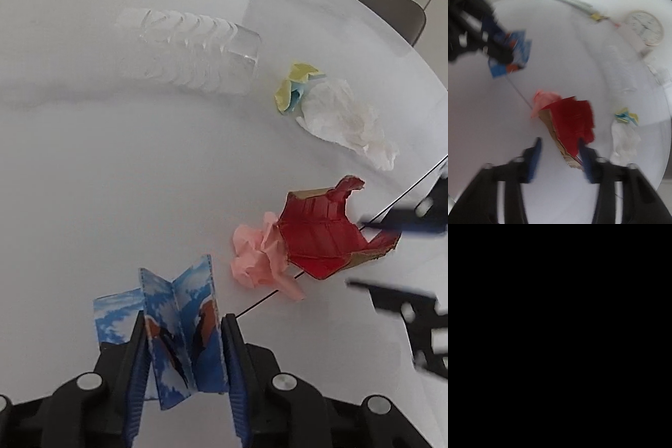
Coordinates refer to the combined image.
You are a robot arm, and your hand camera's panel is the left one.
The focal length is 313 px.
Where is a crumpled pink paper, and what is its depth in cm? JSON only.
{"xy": [259, 258], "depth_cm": 17.9}
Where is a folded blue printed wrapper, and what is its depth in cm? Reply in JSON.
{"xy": [178, 325], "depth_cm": 11.2}
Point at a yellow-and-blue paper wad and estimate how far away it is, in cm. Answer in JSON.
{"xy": [293, 84], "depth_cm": 23.5}
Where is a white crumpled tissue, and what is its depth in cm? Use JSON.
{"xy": [342, 120], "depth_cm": 24.5}
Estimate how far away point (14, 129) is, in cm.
20.9
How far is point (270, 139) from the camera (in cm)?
23.8
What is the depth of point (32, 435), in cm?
6.3
